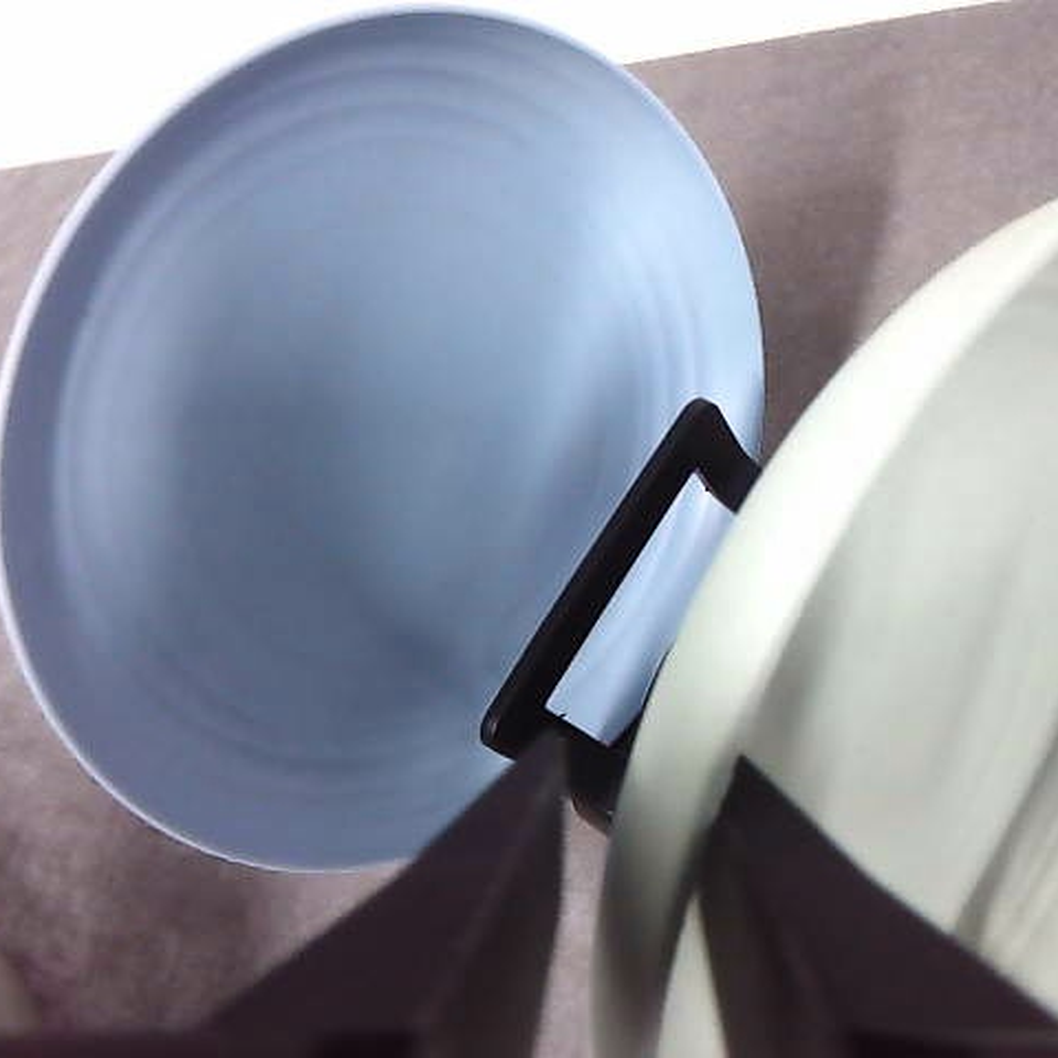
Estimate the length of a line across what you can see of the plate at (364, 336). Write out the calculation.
True size ≈ 18.6 cm
Edge pixels: (77, 754), (618, 69)
Size in the image = √((618 - 77)² + (754 - 69)²) = 873 px
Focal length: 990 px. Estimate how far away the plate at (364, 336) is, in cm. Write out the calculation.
Distance = focal length · true size / size in the image = 990 · 18.6 / 873 = 21.1 cm
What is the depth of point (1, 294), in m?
0.533
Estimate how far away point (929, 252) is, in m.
0.346
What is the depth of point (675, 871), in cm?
10.0
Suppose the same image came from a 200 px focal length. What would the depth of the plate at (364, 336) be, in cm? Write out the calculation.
Distance = focal length · true size / size in the image = 200 · 18.6 / 873 = 4.3 cm
